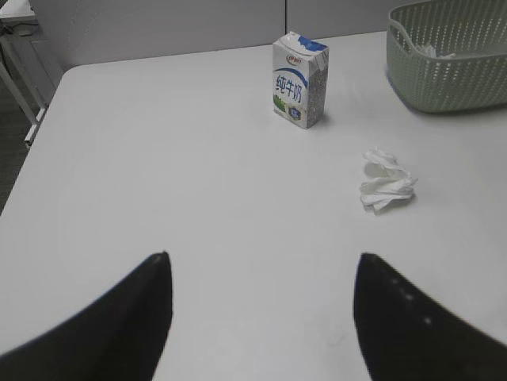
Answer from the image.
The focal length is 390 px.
### How much is the width of the upright blue-and-white milk carton? Roughly is fine.
7 centimetres

### How long is the upright blue-and-white milk carton at its longest point? Roughly is fine.
11 centimetres

### distance camera the pale green perforated basket
Roughly is fine.
46 centimetres

### Tell me how far into the scene the upright blue-and-white milk carton sits, measured from the camera. Roughly is fine.
47 centimetres

